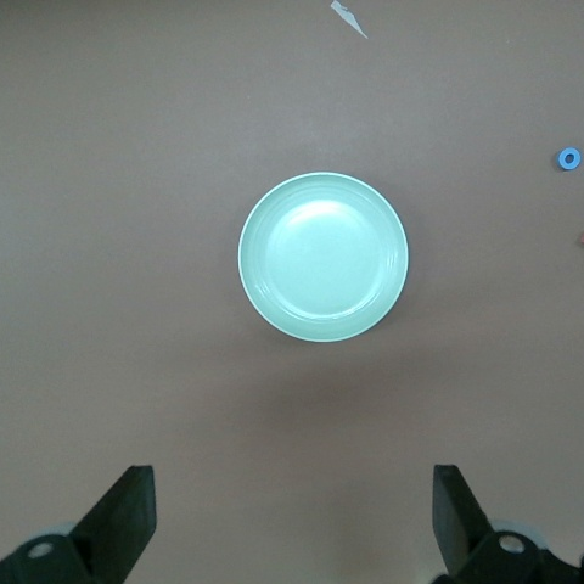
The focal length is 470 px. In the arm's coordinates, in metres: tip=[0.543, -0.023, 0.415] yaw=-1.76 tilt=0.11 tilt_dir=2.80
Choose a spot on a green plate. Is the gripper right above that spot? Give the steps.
Green plate: pixel (323, 257)
Where the gripper would land: (322, 279)
Gap right in the picture ≈ 0.001 m
Gap up in the picture ≈ 0.028 m
Picture right, in the arm's axes = (cos(yaw), sin(yaw)) = (cos(-1.76), sin(-1.76)) = (-0.188, -0.982)
Picture up, in the arm's axes = (-sin(yaw), cos(yaw)) = (0.982, -0.188)
Move = gap right · picture right + gap up · picture up = 0.001 · (-0.188, -0.982) + 0.028 · (0.982, -0.188) = (0.027, -0.006) m
Target = tip + move = (0.543, -0.023) + (0.027, -0.006) = (0.570, -0.029) m
Distance to move = √(0.027² + (-0.006)²) = 0.028 m
Lined up (within 0.02 m)? 0.028 ≥ 0.02, so no
